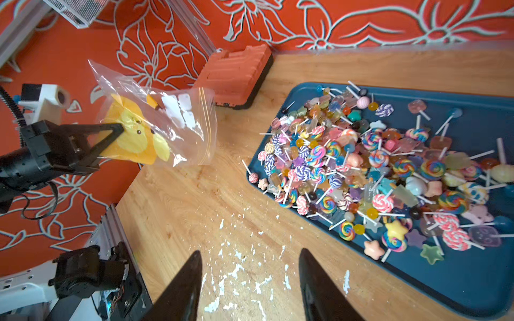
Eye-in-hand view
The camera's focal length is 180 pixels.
1. Under 10 centimeters from my fingertips to the blue tray located at 458,283? (yes/no)
no
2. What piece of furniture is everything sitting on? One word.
Table
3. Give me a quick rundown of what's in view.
A blue tray full of colorful lollipops and candy-like pieces sits on a table, with an orange and white patterned backdrop behind it. On the left, a robot arm is holding a clear plastic bag with a yellow design. The dark fingers of the camera's own gripper show at the bottom edge.
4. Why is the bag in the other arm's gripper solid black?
It isn't black; it's clear plastic with a yellow design on it.
